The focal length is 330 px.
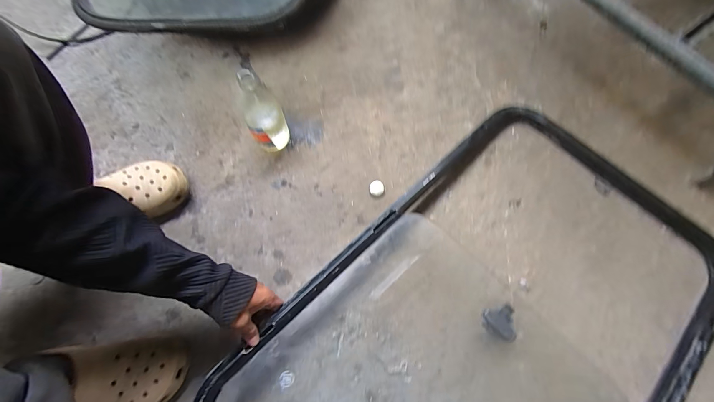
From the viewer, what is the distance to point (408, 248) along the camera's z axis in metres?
0.56

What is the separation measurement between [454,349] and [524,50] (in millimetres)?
651

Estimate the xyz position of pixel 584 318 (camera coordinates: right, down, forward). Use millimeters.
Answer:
(365, 188, 525)

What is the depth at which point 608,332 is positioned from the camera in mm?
518

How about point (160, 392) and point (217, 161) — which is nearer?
point (160, 392)

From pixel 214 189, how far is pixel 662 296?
2.630ft

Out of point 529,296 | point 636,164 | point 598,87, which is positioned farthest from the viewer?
point 598,87

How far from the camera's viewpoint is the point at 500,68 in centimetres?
71.3

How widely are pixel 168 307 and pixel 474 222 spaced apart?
549 mm

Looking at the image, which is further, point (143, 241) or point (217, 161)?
point (217, 161)

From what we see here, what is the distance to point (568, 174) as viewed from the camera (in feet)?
2.04

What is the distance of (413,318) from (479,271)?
0.439 feet

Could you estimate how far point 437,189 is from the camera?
1.998ft

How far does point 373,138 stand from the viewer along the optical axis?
658 mm

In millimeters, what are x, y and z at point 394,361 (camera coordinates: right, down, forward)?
(58, 250, 513)

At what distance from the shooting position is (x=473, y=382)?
0.50 metres

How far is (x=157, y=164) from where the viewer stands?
0.60 metres

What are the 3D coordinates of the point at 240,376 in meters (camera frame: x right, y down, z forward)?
(-0.178, 0.268, 0.501)

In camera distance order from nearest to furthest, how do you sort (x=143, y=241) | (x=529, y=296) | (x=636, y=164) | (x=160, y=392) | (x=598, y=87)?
(x=143, y=241), (x=160, y=392), (x=529, y=296), (x=636, y=164), (x=598, y=87)

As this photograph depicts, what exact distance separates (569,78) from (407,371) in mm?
688

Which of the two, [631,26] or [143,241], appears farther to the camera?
[631,26]

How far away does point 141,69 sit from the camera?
29.21 inches

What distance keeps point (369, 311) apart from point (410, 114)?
1.303 feet
